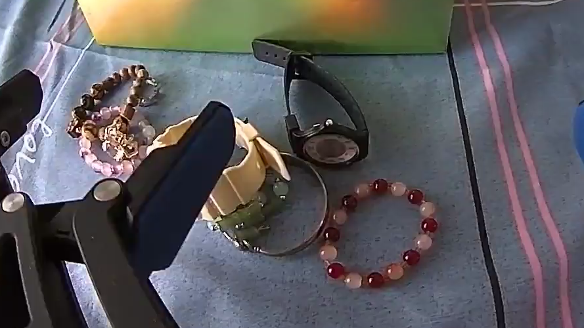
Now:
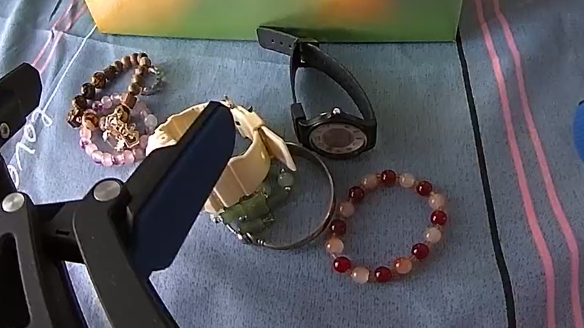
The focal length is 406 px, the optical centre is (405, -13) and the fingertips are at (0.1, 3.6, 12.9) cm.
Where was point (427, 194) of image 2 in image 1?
[418, 202]
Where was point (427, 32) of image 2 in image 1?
[418, 44]
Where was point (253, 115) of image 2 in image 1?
[248, 126]
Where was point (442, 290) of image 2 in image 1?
[433, 295]
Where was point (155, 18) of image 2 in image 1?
[152, 30]
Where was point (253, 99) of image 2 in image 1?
[249, 110]
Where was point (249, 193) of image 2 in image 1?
[245, 201]
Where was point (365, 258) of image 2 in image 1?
[358, 264]
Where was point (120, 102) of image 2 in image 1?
[119, 113]
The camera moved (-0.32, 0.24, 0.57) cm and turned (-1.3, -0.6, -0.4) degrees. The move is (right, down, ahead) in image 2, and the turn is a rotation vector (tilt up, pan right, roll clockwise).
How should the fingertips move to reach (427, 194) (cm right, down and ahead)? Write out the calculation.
In image 1: (418, 202)
Lens distortion: too large to triangulate
Depth: about 18.0 cm
Right of the camera: about 1.0 cm
Down from the camera: about 10.2 cm
Offset = (right, down, depth) - fingertips = (1.0, 10.2, 18.0) - (0.1, 3.6, 12.9) = (0.9, 6.6, 5.1) cm
Would closing now pinch that exact spot? no
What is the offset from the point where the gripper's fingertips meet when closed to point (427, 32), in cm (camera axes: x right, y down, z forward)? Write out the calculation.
In image 1: (418, 44)
Lens distortion: small
With the camera's turn undone = (418, 44) rotated by (1.3, 0.6, 0.4) degrees = (422, 35)
Shift in x = 422 - 427 = -5 px, too small to triangulate
Depth: about 26.4 cm
Right of the camera = (x - centre x) * depth / focal length = (427 - 405) * 26.4 / 406 = 1.4 cm
Down from the camera = (y - centre y) * depth / focal length = (32 - (-13)) * 26.4 / 406 = 2.9 cm
Offset = (right, down, depth) - fingertips = (1.4, 2.9, 26.4) - (0.1, 3.6, 12.9) = (1.3, -0.7, 13.5) cm
Would closing now pinch that exact spot? no
